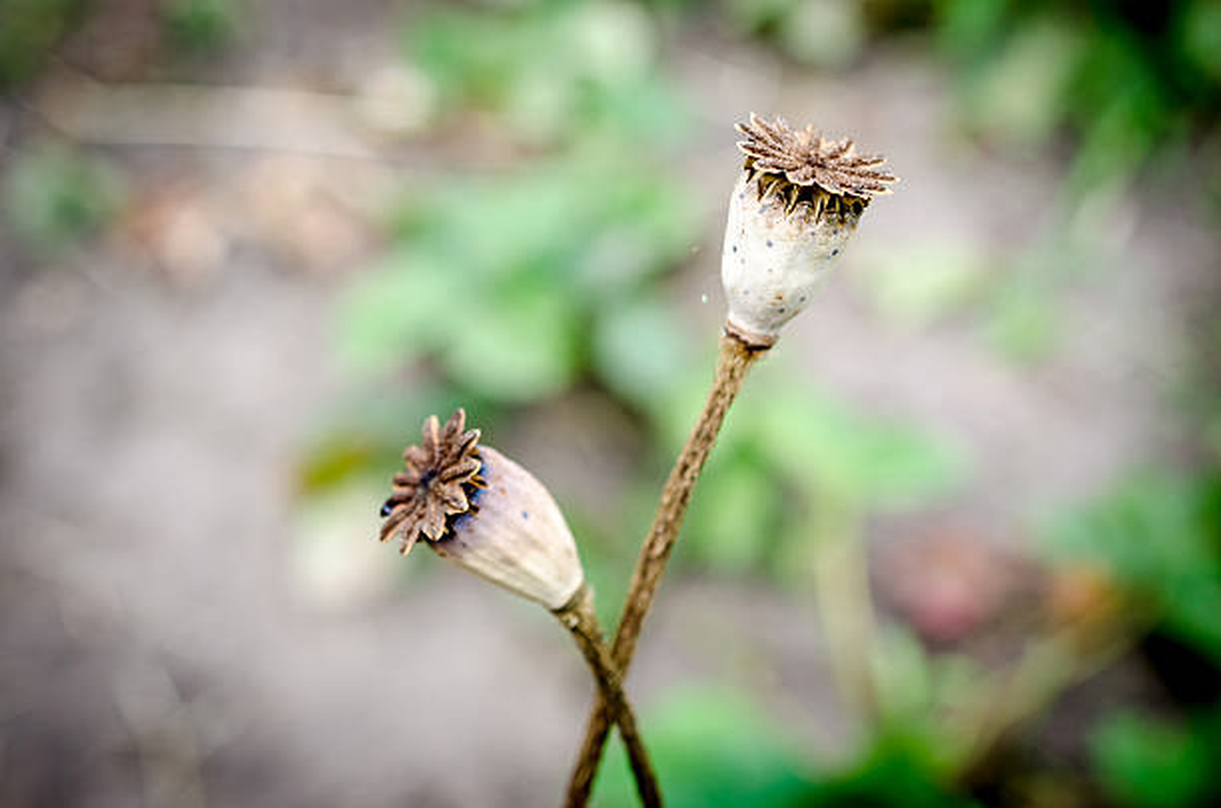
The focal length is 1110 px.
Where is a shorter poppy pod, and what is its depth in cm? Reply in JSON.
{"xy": [483, 515], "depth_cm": 10.4}
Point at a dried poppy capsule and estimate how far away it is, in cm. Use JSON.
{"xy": [789, 222], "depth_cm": 9.9}
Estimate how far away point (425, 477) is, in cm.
10.3
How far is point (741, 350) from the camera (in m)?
0.103
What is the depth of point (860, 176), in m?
0.099
